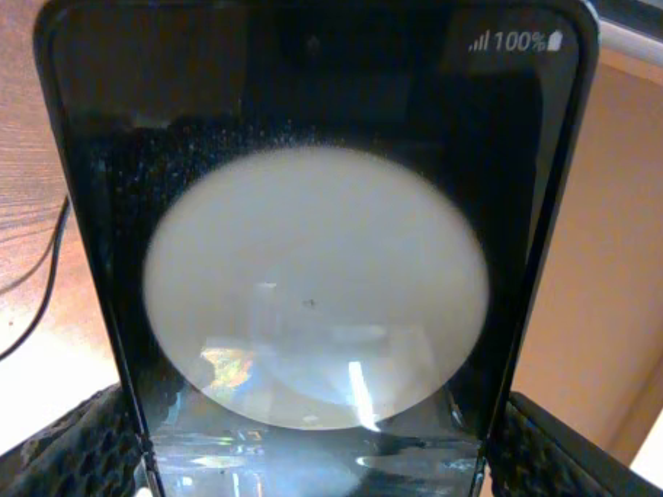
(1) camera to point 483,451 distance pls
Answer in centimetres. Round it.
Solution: ~9 centimetres
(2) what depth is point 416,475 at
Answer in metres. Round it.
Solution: ~0.10 metres
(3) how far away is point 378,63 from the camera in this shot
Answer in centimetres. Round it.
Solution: ~6 centimetres
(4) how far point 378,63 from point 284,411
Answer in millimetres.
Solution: ~63 millimetres
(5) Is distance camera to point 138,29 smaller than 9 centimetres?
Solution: yep
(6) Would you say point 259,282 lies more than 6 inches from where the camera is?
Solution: nope
